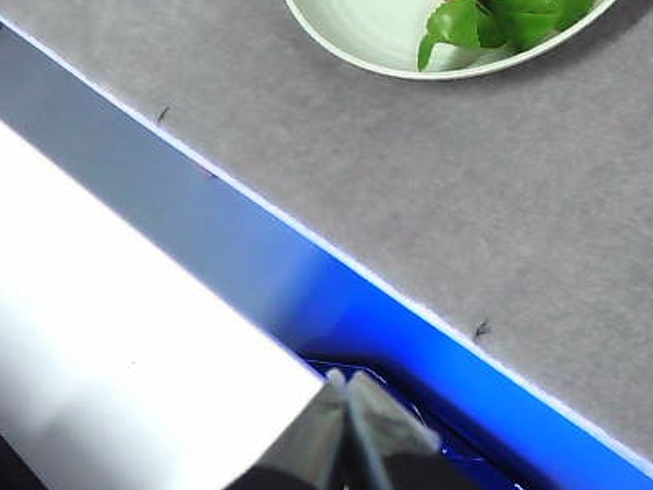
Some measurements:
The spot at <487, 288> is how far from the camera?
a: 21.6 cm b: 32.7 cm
b
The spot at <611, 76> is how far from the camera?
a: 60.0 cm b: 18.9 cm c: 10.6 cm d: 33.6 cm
d
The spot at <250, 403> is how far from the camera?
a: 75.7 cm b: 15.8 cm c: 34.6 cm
c
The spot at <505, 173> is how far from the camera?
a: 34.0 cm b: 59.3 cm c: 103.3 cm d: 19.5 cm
a
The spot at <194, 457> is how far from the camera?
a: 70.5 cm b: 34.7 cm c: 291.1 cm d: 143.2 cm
b
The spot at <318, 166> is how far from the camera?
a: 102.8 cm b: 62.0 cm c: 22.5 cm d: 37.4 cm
d
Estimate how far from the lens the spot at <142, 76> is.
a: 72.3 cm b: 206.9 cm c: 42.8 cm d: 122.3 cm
c
